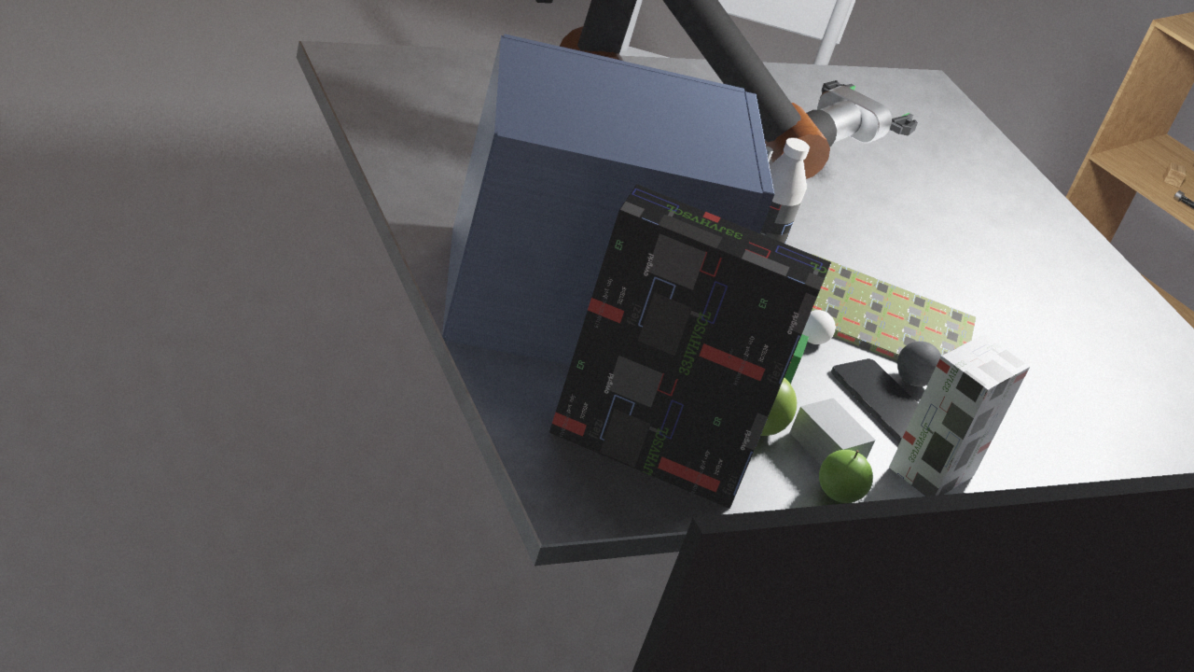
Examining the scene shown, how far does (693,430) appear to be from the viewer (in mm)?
1802

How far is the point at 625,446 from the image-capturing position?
184.1 cm

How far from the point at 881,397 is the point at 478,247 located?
21.28 inches

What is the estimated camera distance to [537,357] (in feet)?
6.449

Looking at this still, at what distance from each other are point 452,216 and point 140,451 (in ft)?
2.882

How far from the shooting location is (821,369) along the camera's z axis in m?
2.099

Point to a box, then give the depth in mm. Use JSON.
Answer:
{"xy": [686, 343], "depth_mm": 1750}

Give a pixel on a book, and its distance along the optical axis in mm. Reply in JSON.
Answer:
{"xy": [888, 315], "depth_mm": 2221}

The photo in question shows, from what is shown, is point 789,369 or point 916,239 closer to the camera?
point 789,369

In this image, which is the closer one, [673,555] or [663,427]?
[663,427]

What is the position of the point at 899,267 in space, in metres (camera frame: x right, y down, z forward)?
(0.417, -0.094, 2.346)

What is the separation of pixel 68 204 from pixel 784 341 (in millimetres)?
1945

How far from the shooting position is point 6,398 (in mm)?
2770

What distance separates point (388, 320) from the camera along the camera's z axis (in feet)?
10.494

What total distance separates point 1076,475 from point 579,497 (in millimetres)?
654

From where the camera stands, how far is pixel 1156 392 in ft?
7.406

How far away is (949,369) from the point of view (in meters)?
1.875

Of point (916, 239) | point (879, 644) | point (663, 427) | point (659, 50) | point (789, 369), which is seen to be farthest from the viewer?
point (659, 50)

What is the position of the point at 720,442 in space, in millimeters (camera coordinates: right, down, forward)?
(130, 113, 1799)
